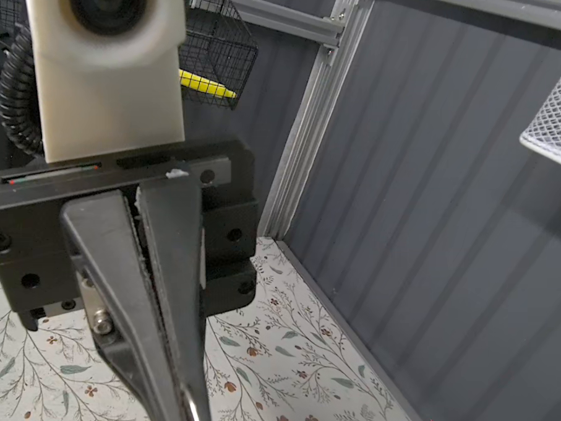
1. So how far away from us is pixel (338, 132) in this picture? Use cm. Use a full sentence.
Looking through the camera, pixel (338, 132) is about 81 cm away.
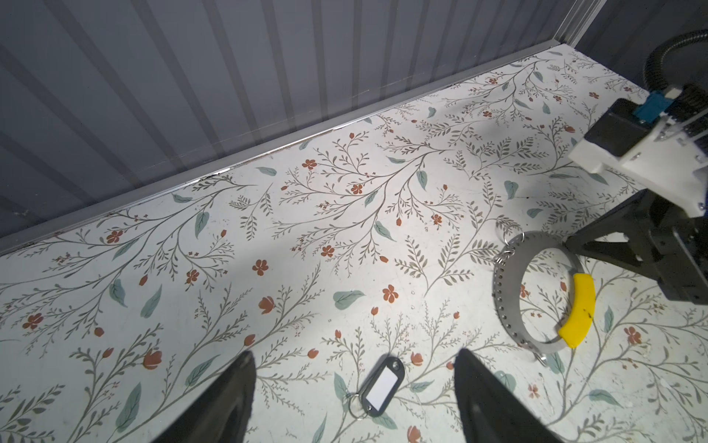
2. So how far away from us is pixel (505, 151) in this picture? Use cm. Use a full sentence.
Looking through the camera, pixel (505, 151) is about 37 cm away.
